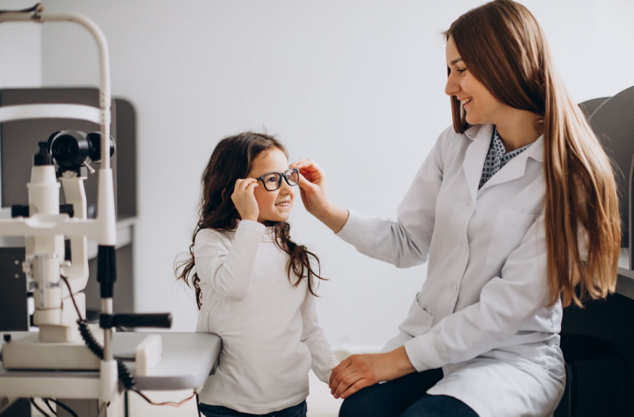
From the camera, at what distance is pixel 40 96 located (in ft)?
7.77

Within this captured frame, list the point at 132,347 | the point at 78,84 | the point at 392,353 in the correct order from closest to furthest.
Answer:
the point at 132,347, the point at 392,353, the point at 78,84

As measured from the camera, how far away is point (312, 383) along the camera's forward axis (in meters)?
2.42

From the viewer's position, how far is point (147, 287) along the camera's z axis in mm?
2725

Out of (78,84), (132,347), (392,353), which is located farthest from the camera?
(78,84)

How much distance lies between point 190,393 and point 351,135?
4.90 feet

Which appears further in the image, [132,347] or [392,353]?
[392,353]

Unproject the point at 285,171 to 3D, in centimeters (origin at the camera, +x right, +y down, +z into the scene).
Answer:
(-8, -10, 130)

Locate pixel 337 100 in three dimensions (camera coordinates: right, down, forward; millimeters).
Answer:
(108, -575, 2635)

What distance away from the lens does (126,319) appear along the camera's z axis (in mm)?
824

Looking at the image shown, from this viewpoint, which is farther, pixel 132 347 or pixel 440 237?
pixel 440 237

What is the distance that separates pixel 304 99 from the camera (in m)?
2.64

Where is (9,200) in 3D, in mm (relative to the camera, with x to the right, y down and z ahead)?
(-1473, -37, 2379)

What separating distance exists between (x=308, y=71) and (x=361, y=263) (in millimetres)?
1062

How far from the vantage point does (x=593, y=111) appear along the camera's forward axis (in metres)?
1.74

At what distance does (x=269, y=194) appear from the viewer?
129 centimetres

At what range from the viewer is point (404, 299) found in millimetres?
2676

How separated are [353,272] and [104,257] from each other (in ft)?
6.43

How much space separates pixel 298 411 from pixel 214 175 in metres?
0.66

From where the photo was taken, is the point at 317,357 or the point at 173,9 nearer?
the point at 317,357

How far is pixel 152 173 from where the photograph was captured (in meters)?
2.69

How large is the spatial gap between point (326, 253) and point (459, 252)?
1.50 m

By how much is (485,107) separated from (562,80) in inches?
7.3
